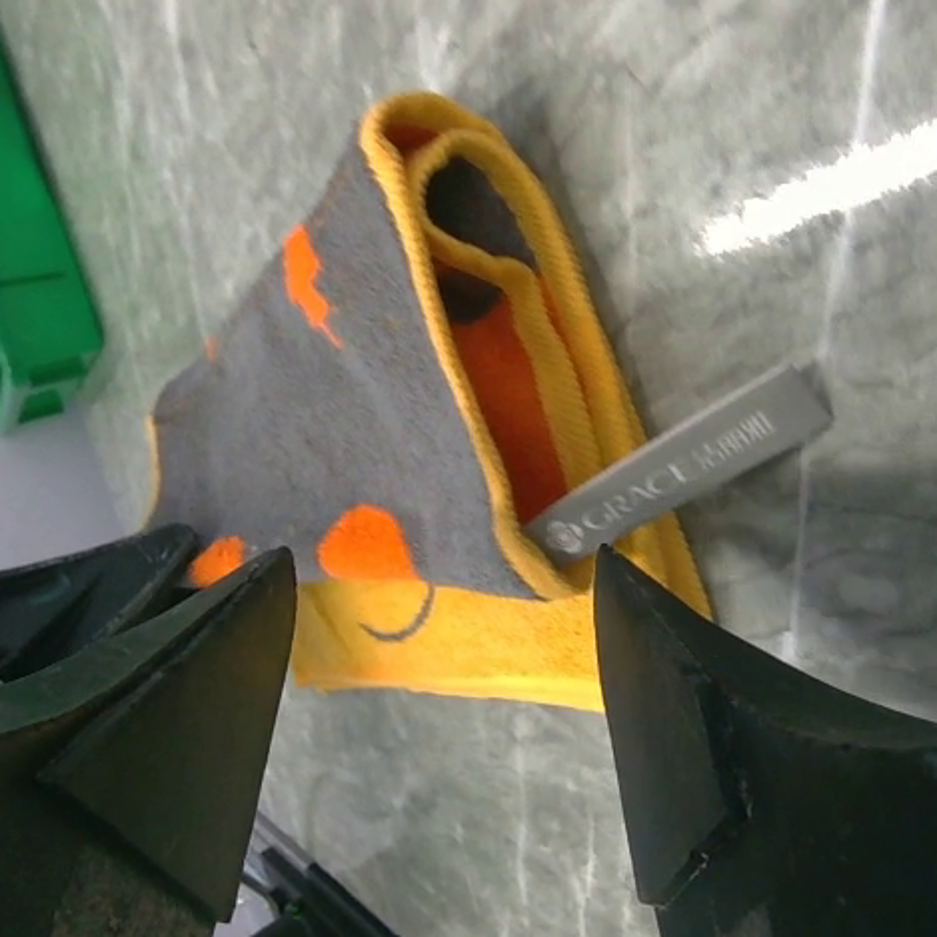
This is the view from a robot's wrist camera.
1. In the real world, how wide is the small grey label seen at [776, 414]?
0.012 m
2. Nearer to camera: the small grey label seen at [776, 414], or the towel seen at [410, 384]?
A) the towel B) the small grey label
B
